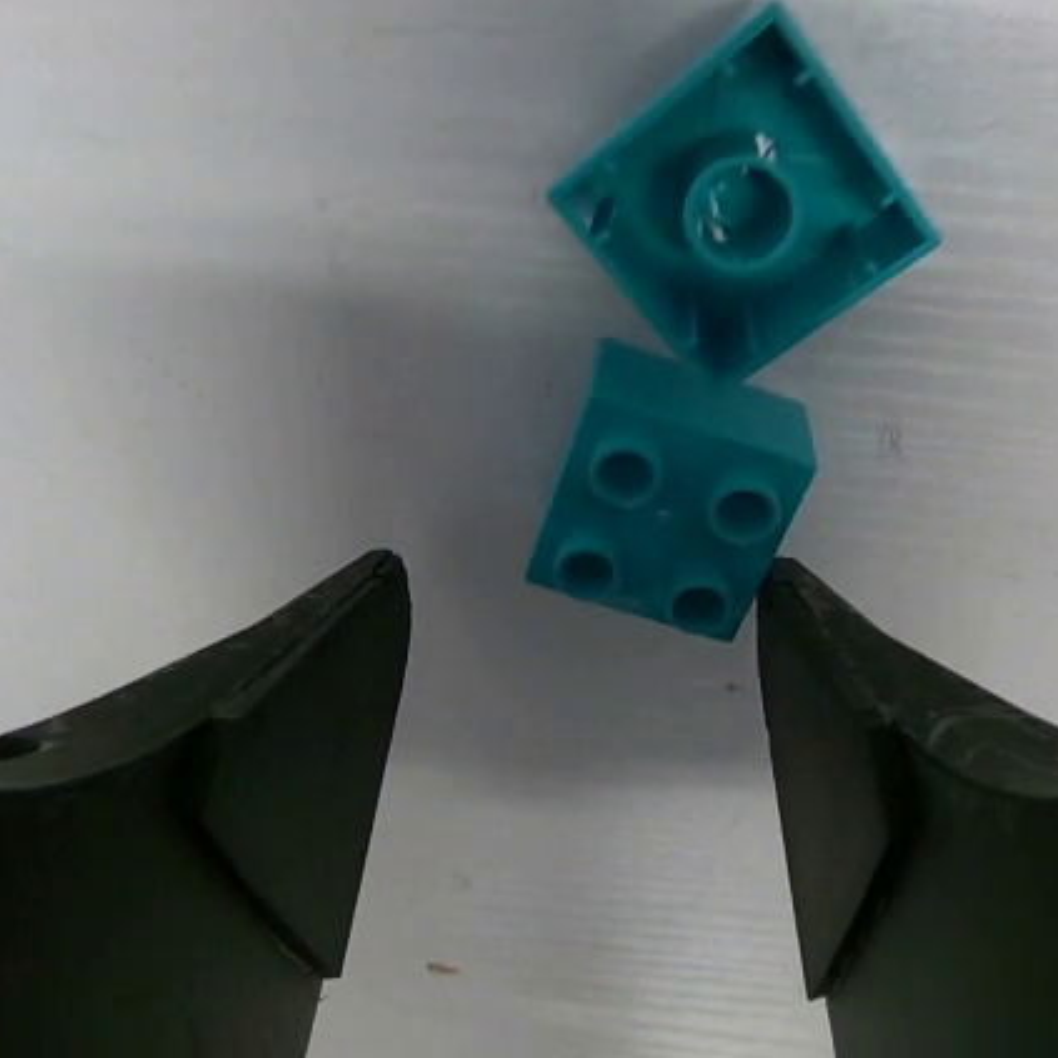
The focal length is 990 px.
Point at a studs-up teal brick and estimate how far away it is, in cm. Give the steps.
Location: (671, 493)
Endpoints: (567, 460), (786, 532)
Apparent span = √((786 − 567)² + (532 − 460)²) = 231 px
Real span ≈ 3.1 cm
Depth = focal length × real span / apparent span = 990 × 3.1 / 231 = 13.3 cm
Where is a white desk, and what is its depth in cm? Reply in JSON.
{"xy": [133, 183], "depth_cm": 13.4}
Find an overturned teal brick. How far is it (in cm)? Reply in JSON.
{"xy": [744, 191], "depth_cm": 11.1}
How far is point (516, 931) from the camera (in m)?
0.203
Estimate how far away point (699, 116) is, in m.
0.107
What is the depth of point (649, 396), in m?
0.128
